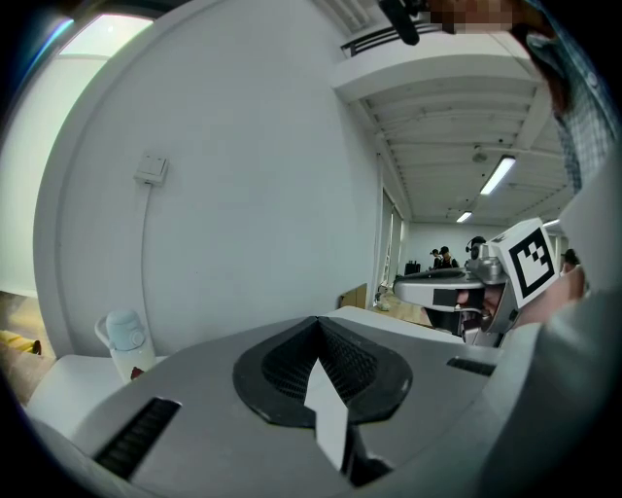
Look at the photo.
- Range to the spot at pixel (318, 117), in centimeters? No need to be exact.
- 75 cm
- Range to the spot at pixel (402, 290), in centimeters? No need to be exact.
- 16 cm
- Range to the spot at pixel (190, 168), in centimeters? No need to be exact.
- 35 cm
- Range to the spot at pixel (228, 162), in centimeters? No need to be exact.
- 43 cm
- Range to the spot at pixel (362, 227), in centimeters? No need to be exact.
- 133 cm
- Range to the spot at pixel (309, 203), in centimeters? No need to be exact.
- 76 cm
